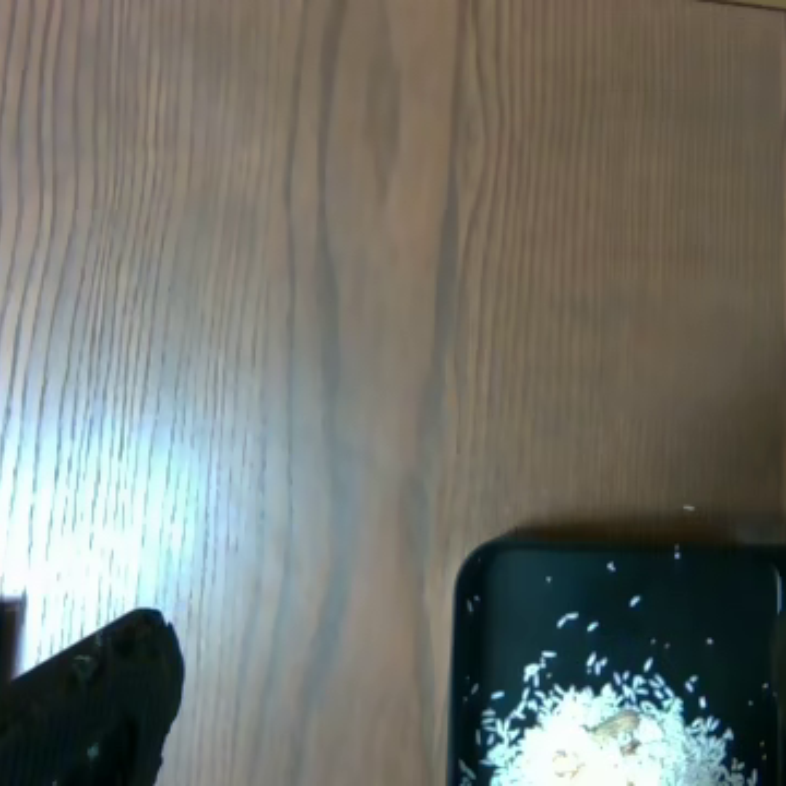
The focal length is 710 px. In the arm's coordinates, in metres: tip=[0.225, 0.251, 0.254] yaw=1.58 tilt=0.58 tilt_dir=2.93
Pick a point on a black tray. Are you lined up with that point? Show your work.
Black tray: at (715, 590)
Spot straight below the gripper: (393, 519)
Offset right in the picture ≈ 0.169 m
Offset up in the picture ≈ -0.038 m
Picture right, in the arm's axes = (cos(yaw), sin(yaw)) = (cos(1.58), sin(1.58)) = (-0.009, 1.000)
Picture up, in the arm's axes = (-sin(yaw), cos(yaw)) = (-1.000, -0.009)
Move = offset right * picture right + offset up * picture up = 0.169 * (-0.009, 1.000) + (-0.038) * (-1.000, -0.009) = (0.036, 0.169) m
Goal = tip + move = (0.225, 0.251) + (0.036, 0.169) = (0.261, 0.420) m
Distance to move = sqrt(0.036^2 + 0.169^2) = 0.173 m
Lined up (within 0.02 m)? 0.173 >= 0.02, so no
